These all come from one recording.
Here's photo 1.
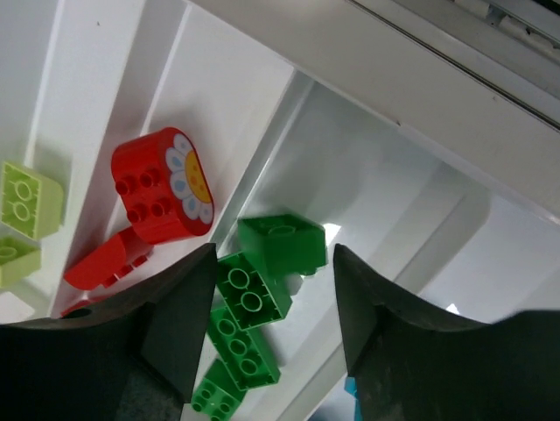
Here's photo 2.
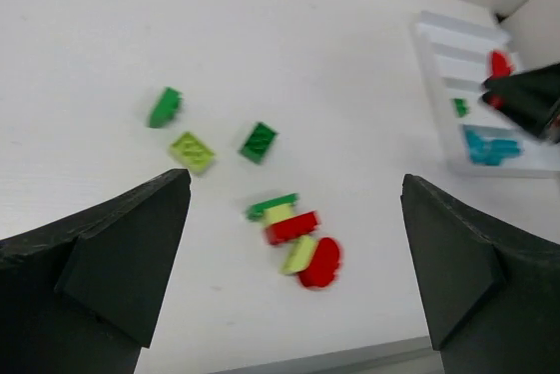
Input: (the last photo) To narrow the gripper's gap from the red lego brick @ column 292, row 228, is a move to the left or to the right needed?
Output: left
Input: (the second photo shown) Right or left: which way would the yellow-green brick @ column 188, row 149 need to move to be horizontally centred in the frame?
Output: right
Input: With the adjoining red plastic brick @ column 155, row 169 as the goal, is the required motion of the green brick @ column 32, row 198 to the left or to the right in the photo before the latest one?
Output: right
